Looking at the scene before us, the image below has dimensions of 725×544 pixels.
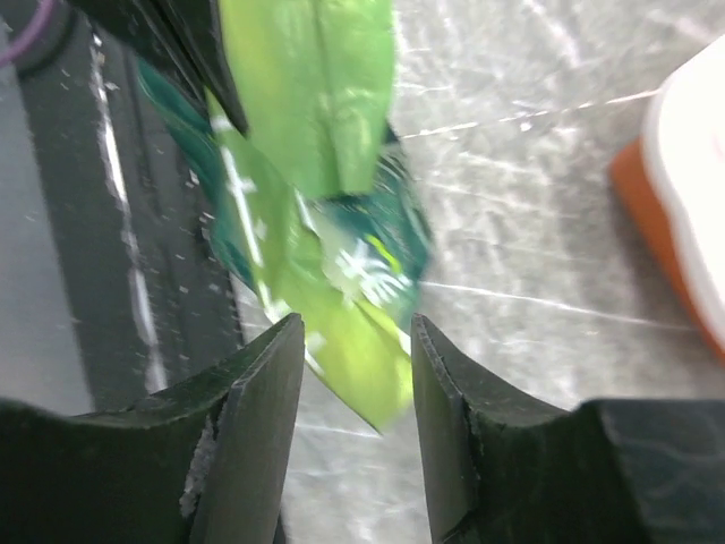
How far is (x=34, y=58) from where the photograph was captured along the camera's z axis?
321 mm

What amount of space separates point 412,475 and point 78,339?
27.3 centimetres

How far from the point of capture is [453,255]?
357 mm

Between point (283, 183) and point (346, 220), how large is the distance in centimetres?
3.8

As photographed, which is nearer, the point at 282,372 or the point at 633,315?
the point at 282,372

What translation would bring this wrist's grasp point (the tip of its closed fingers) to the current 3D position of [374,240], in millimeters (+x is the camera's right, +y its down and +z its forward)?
(7, -33, 74)

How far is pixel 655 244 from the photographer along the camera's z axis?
0.352 meters

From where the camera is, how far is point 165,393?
0.083 m

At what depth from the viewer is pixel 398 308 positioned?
214 mm

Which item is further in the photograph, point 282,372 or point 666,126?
point 666,126

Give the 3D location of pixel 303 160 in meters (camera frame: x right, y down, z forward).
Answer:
(-0.032, -0.052, 0.211)

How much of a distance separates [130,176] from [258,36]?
192mm

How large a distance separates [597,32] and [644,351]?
0.894 ft

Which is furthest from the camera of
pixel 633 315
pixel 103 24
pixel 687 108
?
pixel 633 315

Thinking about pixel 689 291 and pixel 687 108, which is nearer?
pixel 687 108

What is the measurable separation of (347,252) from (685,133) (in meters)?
0.212

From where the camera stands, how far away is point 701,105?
25.5 cm

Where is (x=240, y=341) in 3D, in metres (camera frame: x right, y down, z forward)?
(-0.099, 0.055, 0.339)

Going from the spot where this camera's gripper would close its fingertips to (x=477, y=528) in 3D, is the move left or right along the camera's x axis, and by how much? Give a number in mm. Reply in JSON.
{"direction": "right", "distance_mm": 22}

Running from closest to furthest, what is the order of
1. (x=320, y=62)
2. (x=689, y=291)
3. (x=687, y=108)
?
(x=320, y=62), (x=687, y=108), (x=689, y=291)

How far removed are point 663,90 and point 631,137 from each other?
117mm

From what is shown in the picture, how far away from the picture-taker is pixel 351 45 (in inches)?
8.29

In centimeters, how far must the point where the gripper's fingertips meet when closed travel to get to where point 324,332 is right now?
3.3

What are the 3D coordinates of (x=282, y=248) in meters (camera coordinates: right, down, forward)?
(-0.035, -0.008, 0.179)

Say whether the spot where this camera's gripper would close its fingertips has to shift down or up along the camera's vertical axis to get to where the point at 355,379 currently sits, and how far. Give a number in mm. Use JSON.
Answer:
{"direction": "down", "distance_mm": 26}

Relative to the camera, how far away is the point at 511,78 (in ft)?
1.192

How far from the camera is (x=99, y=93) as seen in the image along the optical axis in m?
0.327
